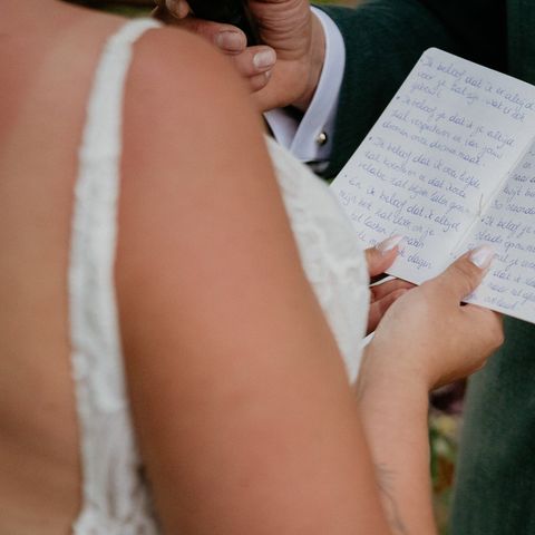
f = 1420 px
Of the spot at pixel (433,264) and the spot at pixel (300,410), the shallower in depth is the spot at pixel (300,410).
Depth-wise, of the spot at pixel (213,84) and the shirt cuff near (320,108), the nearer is the spot at pixel (213,84).
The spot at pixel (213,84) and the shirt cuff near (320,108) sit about 31.7 cm from each other.
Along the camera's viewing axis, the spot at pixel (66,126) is 53.1 cm out.
